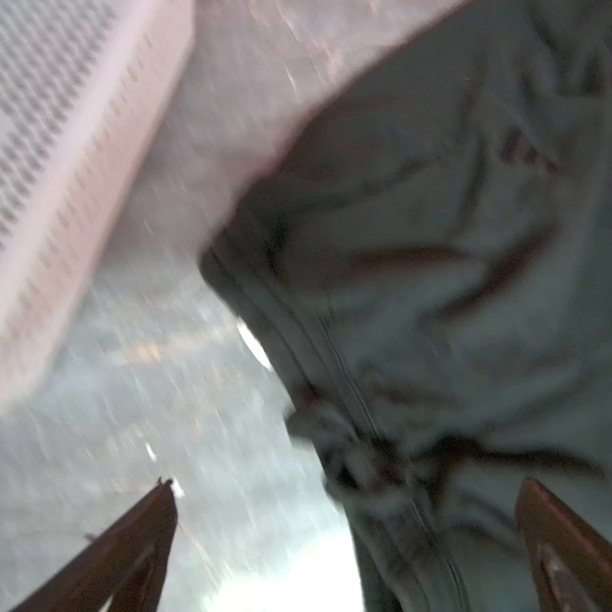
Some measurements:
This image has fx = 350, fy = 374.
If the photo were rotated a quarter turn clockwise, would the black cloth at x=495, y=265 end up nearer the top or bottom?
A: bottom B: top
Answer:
A: bottom
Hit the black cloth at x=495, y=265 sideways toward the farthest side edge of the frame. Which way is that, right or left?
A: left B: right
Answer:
A: left
